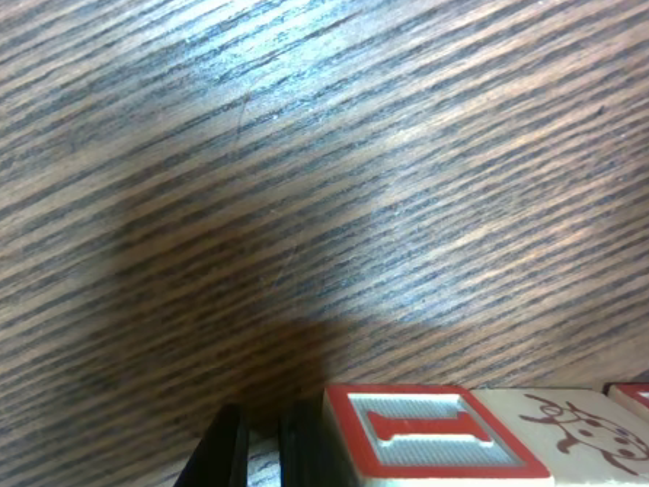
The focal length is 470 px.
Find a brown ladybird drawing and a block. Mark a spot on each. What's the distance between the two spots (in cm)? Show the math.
Brown ladybird drawing: at (592, 432), depth: about 8.1 cm
Block: at (444, 465), depth: about 7.1 cm
Offset across the image: about 3.0 cm
Depth offset = 8.1 - 7.1 = 1.0 cm
Straight-line distance = sqrt(offset across the image^2 + depth offset^2) = sqrt(3.0^2 + 1.0^2) = 3.2 cm
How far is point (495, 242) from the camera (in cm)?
9.1
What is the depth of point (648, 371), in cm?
9.8
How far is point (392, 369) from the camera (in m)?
0.095
